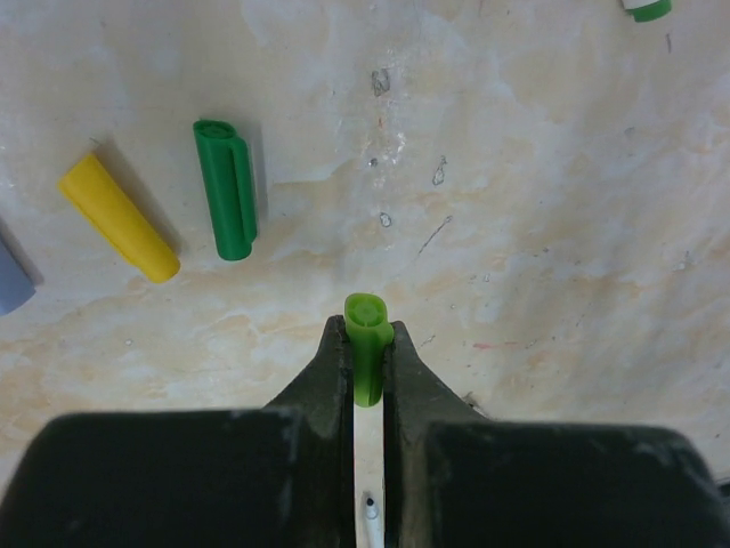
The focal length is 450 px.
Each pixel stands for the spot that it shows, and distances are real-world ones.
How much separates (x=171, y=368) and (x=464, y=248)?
0.409ft

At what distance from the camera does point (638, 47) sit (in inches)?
5.96

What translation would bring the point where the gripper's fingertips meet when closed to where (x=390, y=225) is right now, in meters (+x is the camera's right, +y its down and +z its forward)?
(0.006, -0.037, 0.015)

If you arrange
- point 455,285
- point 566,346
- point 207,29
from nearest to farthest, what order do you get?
point 207,29
point 455,285
point 566,346

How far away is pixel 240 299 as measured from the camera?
0.163m

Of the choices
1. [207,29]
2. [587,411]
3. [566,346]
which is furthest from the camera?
[587,411]

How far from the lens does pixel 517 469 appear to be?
0.106 feet

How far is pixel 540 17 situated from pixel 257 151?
9.7cm

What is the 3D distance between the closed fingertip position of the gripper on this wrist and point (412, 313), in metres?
0.046

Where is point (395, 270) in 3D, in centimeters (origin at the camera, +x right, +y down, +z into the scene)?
(1.0, -0.2, 17.6)

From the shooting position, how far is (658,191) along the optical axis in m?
0.193

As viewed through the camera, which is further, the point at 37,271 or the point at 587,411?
the point at 587,411

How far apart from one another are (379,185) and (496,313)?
0.091 meters

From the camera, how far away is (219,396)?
0.188 meters

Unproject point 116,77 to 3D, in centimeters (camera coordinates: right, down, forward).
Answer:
(-6.6, -5.1, 11.4)

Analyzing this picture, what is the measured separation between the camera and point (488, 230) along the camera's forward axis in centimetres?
17.8

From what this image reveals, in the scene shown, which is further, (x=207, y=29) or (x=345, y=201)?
(x=345, y=201)

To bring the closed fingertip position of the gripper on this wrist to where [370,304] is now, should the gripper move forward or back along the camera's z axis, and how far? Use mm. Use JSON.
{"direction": "back", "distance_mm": 24}

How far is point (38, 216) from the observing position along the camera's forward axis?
5.03 inches

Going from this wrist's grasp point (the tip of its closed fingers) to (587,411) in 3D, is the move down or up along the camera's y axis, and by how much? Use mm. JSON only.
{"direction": "down", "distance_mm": 69}

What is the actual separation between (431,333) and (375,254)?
0.055 meters

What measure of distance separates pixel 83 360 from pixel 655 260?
0.835 feet

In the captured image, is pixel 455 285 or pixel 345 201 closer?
pixel 345 201

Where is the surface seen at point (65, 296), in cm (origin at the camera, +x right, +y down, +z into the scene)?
(-10.0, 0.7, 14.4)

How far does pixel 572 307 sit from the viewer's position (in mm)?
220

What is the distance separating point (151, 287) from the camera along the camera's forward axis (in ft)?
0.494

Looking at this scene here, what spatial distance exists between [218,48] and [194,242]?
6.0 centimetres
